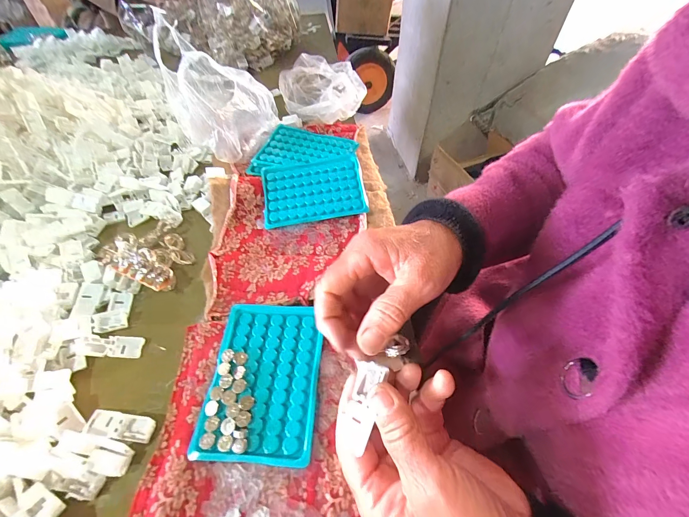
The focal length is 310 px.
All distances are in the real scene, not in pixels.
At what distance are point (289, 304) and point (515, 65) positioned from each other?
4.265ft

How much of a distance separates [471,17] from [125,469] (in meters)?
1.302

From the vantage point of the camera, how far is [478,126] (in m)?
1.270

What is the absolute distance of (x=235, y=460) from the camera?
235 mm

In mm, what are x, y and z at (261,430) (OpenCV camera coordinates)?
(-67, 138, 248)

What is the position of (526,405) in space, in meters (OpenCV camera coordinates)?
(0.143, 0.115, 0.242)

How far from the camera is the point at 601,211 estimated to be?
0.224 metres

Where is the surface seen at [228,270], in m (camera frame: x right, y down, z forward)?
(-0.129, 0.014, 0.341)

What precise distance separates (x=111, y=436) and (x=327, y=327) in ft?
0.667

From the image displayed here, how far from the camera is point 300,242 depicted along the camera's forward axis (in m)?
0.367

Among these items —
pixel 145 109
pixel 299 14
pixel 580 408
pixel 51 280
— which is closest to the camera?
pixel 580 408

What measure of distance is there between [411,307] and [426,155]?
124.0cm

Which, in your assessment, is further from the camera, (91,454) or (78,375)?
(78,375)

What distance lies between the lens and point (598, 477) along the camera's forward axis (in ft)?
0.596

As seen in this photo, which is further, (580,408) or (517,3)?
(517,3)

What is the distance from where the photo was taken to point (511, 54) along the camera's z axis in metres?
1.098

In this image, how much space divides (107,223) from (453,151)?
50.08 inches

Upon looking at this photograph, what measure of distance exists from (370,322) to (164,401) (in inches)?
8.04

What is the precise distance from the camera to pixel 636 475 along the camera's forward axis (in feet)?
0.553

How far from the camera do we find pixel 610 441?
0.188m

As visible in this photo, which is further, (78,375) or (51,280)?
(51,280)

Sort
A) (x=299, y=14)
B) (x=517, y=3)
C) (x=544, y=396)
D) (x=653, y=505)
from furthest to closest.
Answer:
(x=517, y=3) → (x=299, y=14) → (x=544, y=396) → (x=653, y=505)

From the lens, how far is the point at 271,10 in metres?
0.618
